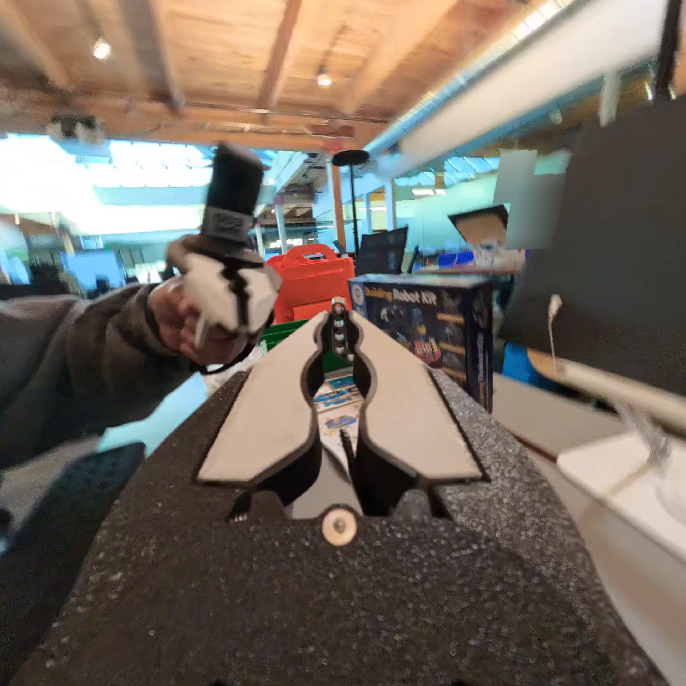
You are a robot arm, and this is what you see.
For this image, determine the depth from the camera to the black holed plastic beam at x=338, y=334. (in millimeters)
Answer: 144
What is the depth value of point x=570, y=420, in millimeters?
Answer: 450
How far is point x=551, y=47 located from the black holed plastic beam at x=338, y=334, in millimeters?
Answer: 4758
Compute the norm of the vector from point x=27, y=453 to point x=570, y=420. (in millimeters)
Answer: 711
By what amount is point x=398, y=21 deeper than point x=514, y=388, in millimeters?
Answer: 2680
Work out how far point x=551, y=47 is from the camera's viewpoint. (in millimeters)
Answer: 3019
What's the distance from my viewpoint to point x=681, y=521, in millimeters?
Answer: 278
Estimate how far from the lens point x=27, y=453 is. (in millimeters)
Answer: 311
